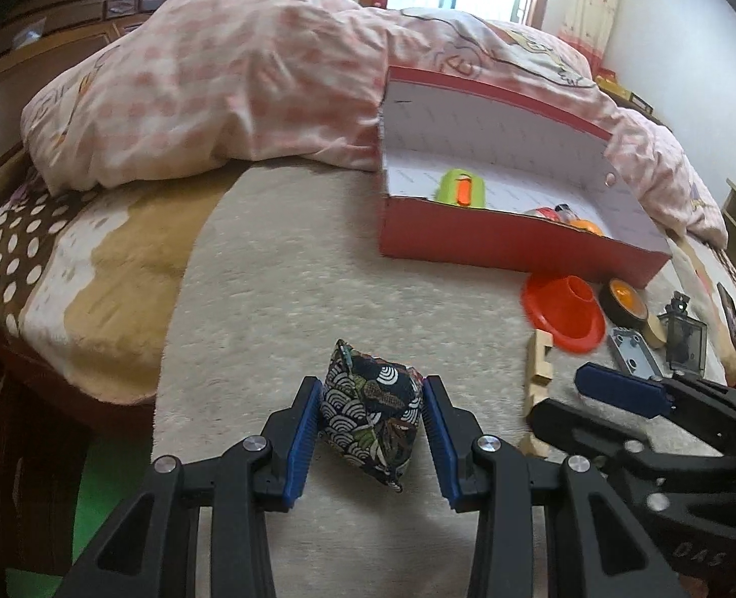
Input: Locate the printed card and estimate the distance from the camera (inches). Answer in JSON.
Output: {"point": null, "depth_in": null}
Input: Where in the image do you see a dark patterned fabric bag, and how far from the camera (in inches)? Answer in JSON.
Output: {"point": [371, 419], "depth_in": 3.6}
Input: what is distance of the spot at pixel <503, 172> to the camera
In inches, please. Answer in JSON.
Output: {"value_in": 11.8}
